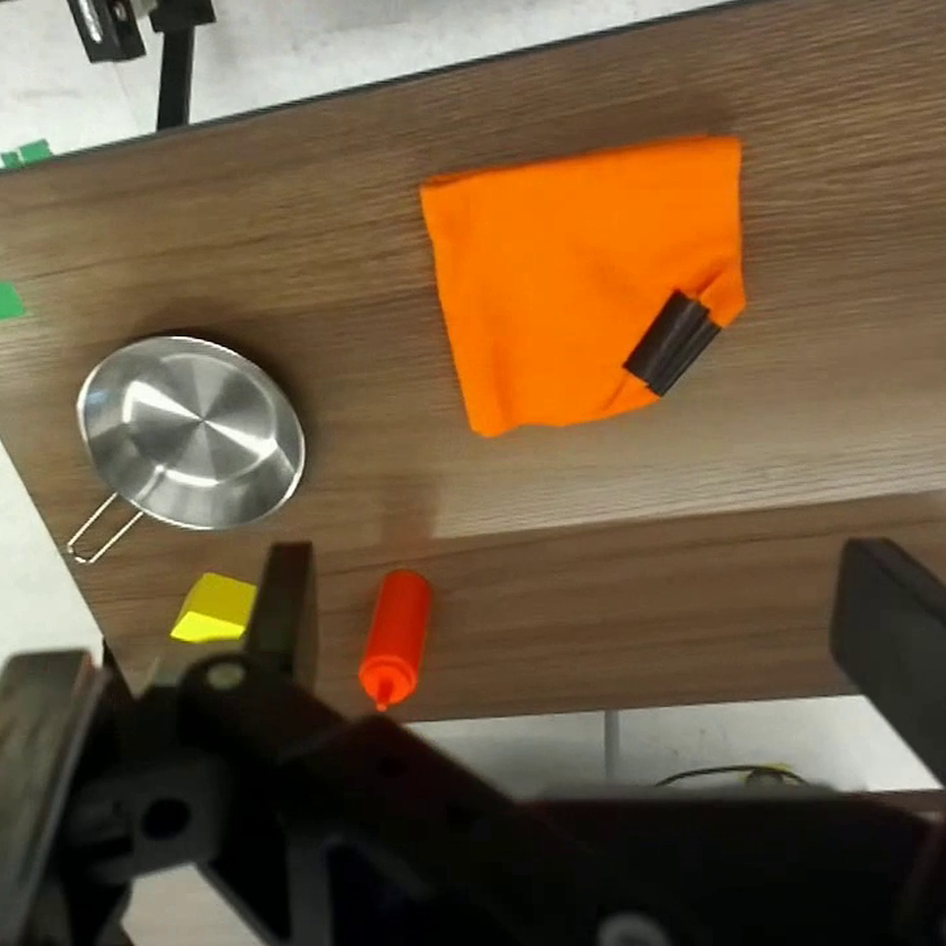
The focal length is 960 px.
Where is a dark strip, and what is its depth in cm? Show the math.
Position in the image: (672, 340)
Edges: (640, 380), (702, 306)
Span in pixels = √((702 − 640)² + (380 − 306)²) = 97 px
Actual span ≈ 4.9 cm
Distance from the camera = focal length × actual span ÷ span in pixels = 960 × 4.9 ÷ 97 = 48.5 cm
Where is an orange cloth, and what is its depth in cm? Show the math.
Position in the image: (573, 271)
Edges: (442, 311), (743, 262)
Span in pixels = √((743 − 442)² + (311 − 262)²) = 305 px
Actual span ≈ 15.7 cm
Distance from the camera = focal length × actual span ÷ span in pixels = 960 × 15.7 ÷ 305 = 49.4 cm
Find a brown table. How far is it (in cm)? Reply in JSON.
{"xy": [907, 394], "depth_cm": 53.4}
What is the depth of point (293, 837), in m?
0.095
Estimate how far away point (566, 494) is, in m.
0.602
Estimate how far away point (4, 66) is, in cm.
129.4
